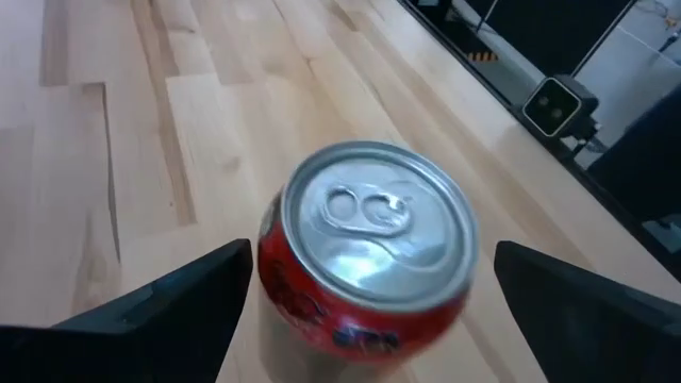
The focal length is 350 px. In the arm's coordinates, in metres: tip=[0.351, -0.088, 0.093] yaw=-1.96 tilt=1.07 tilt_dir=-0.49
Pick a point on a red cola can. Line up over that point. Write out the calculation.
Red cola can: pixel (367, 244)
Spot straight below the gripper: (375, 254)
Error right in the picture ≈ -0.008 m
Error up in the picture ≈ -0.010 m, ignoring height (the point only appears above the landing spot because of the viewpoint)
Picture right, in the arm's axes = (cos(yaw), sin(yaw)) = (cos(-1.96), sin(-1.96)) = (-0.379, -0.925)
Picture up, in the arm's axes = (-sin(yaw), cos(yaw)) = (0.925, -0.379)
Move = error right * picture right + error up * picture up = -0.008 * (-0.379, -0.925) + (-0.010) * (0.925, -0.379) = (-0.006, 0.011) m
Goal = tip + move = (0.351, -0.088) + (-0.006, 0.011) = (0.345, -0.077) m
Length of the move = sqrt((-0.006)^2 + 0.011^2) = 0.013 m
Lined up before moving (within 0.02 m)? 0.013 < 0.02, so yes
